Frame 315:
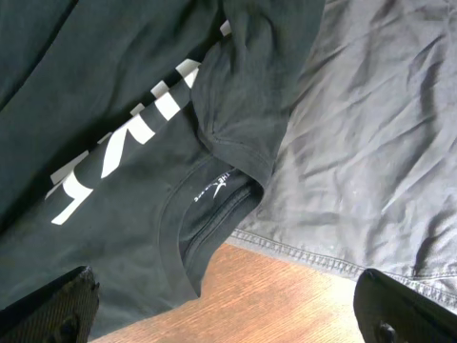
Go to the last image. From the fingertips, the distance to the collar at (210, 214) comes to 8.3 inches.
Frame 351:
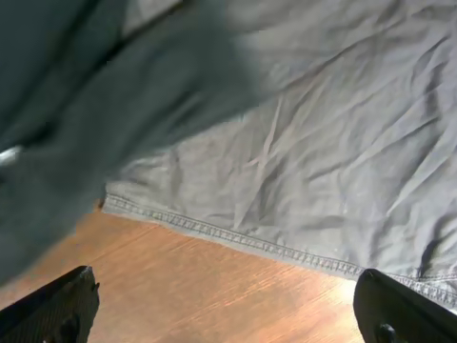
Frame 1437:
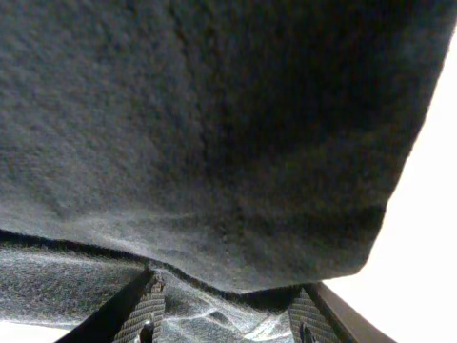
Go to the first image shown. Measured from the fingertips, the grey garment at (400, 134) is 10.8 inches away.
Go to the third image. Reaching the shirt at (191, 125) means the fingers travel 0.2 inches to the left, 2.2 inches up and 0.7 inches back.
